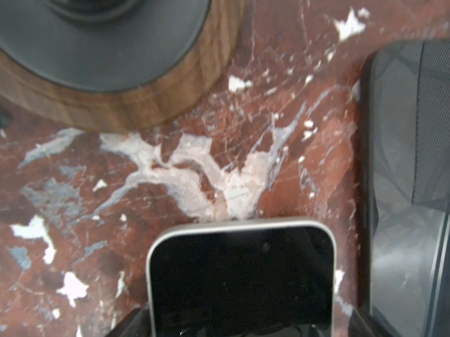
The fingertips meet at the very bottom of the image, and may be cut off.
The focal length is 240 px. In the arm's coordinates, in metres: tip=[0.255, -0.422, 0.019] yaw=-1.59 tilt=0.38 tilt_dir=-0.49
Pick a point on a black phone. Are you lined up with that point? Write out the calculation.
Black phone: pixel (240, 280)
Going straight down, the gripper lands at: (245, 321)
Gap right in the image ≈ -0.002 m
Gap up in the image ≈ 0.017 m
Image right, in the arm's axes = (cos(yaw), sin(yaw)) = (cos(-1.59), sin(-1.59)) = (-0.019, -1.000)
Image up, in the arm's axes = (-sin(yaw), cos(yaw)) = (1.000, -0.019)
Move = gap right × image right + gap up × image up = -0.002 × (-0.019, -1.000) + 0.017 × (1.000, -0.019) = (0.017, 0.002) m
Target = tip + move = (0.255, -0.422) + (0.017, 0.002) = (0.272, -0.420) m
Length of the move = √(0.017² + 0.002²) = 0.017 m
Lined up (within 0.02 m)? 0.017 < 0.02, so yes
